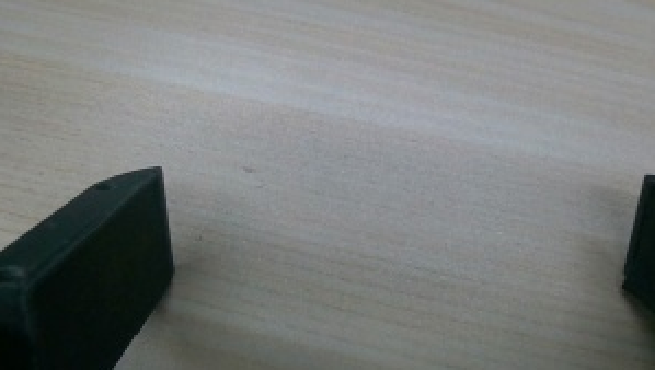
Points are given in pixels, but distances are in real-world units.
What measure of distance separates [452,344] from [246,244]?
0.036 m

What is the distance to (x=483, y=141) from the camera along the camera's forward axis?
86 millimetres

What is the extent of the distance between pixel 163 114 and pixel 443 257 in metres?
0.057

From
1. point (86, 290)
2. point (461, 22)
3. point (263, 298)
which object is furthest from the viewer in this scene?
point (461, 22)

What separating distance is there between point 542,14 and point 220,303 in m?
0.087

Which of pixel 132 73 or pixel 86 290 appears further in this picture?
pixel 132 73

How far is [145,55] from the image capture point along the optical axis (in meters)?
0.096

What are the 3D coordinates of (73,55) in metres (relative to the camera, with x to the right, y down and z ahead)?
(-0.051, -0.026, 0.097)

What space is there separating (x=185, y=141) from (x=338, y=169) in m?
0.028

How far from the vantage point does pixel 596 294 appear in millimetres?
75

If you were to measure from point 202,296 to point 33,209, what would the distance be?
0.034 meters

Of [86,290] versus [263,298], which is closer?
[86,290]

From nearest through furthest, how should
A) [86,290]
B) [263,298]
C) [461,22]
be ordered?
[86,290] < [263,298] < [461,22]

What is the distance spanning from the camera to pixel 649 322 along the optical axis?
0.227 feet

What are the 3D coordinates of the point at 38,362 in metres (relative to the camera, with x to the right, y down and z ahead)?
(-0.027, 0.016, 0.047)

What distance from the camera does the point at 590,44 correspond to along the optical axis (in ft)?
0.313

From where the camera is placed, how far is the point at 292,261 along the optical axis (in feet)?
0.257

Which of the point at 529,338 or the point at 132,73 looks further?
the point at 132,73

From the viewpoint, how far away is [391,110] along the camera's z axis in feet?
0.295

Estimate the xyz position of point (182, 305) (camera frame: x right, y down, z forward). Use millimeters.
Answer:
(-21, 18, 73)

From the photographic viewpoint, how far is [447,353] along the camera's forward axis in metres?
0.072

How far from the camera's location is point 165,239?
0.223 feet
